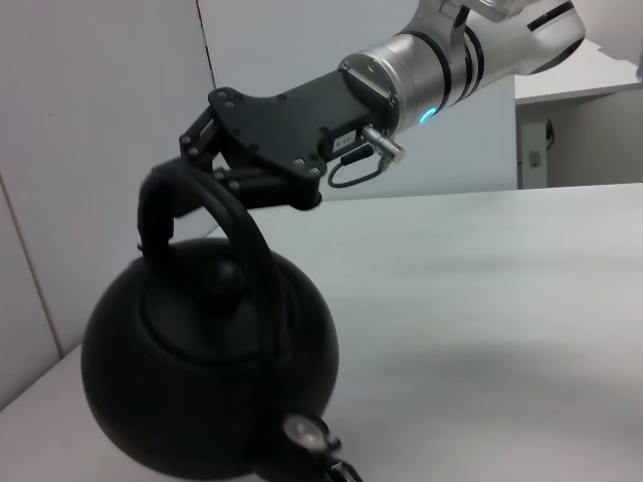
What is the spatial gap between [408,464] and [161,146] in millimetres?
501

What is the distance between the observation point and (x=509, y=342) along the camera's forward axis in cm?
47.1

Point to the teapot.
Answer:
(202, 362)

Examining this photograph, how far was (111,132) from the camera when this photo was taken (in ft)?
2.11

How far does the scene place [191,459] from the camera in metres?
0.28

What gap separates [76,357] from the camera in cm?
56.1

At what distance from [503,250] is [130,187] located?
40.3 centimetres

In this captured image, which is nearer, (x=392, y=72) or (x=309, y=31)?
(x=392, y=72)

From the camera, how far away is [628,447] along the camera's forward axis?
0.35m

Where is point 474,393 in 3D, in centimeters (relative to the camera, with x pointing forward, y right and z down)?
(42.1, 10.9, 10.3)

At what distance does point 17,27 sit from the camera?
20.78 inches

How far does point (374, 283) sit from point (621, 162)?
1.57 meters

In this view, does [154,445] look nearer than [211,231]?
Yes

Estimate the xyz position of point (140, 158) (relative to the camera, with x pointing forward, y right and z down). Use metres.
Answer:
(0.689, -0.195, -0.096)

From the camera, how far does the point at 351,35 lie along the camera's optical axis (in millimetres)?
791

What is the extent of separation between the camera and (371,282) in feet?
1.99

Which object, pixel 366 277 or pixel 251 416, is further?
pixel 366 277

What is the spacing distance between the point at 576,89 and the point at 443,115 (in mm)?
1075
